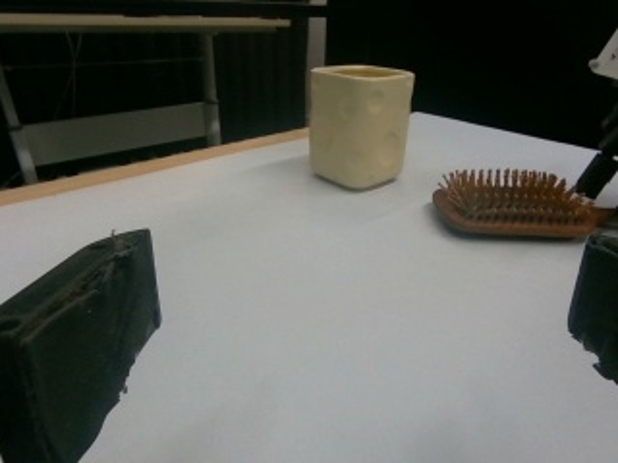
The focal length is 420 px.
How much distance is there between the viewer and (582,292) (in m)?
0.083

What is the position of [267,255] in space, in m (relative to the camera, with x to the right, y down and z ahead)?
(-0.030, 0.018, 0.306)

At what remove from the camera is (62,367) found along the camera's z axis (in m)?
0.066

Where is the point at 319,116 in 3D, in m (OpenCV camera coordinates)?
(0.011, -0.113, 0.412)

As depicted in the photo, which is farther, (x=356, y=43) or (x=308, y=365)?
(x=356, y=43)

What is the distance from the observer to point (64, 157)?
1.608m

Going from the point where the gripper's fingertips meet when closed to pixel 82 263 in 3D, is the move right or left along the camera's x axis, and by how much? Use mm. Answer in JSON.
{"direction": "left", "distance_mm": 56}

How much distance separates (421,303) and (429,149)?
35.0cm

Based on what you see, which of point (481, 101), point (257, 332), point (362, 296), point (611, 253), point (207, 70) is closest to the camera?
point (611, 253)

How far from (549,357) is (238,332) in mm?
169

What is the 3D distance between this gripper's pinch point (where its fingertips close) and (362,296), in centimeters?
15.7

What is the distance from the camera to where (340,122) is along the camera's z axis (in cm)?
39.4

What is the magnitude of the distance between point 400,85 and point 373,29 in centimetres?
122.1

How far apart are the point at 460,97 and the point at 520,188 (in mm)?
1052

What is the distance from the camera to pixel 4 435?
6.2cm

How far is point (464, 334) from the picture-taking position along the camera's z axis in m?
0.235

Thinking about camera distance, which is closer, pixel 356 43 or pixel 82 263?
pixel 82 263

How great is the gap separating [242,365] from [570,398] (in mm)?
160

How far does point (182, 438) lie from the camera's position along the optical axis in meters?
0.174

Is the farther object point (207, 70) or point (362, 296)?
point (207, 70)

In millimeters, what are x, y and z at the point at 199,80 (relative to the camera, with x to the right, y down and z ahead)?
(-512, -715, 1982)

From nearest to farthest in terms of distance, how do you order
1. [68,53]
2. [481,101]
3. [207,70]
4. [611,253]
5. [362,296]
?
1. [611,253]
2. [362,296]
3. [481,101]
4. [68,53]
5. [207,70]

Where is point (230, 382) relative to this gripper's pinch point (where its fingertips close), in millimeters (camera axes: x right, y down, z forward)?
(-52, 66, 88)

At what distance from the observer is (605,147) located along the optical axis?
36.2 cm

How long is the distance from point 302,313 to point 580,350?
0.157 m

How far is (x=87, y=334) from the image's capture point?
72mm

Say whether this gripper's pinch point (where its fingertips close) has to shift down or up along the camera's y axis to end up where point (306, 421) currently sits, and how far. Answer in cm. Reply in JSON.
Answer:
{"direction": "down", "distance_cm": 7.7}
